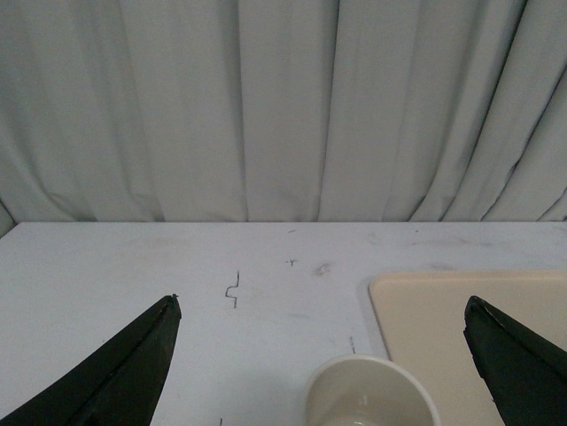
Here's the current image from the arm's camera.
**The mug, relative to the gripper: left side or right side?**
It's right for the mug.

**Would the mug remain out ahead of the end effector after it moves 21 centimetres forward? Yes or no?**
No.

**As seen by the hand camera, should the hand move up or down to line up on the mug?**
Down from the camera's view.

